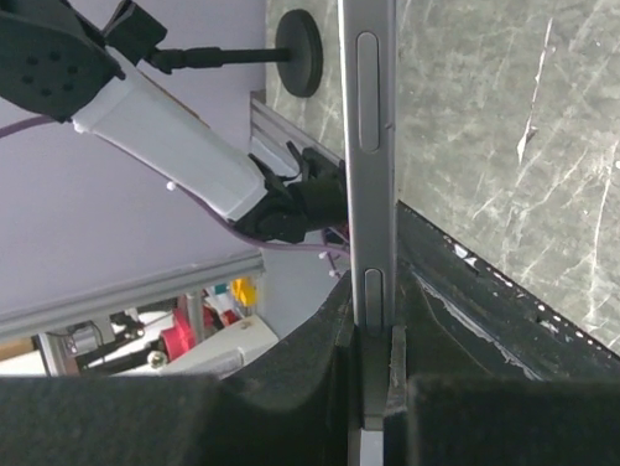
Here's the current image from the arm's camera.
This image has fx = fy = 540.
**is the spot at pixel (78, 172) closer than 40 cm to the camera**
no

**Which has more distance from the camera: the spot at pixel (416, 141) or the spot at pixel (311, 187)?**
the spot at pixel (311, 187)

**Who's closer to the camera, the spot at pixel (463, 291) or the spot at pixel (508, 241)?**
the spot at pixel (508, 241)

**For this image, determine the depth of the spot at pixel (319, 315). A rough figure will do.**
11 cm

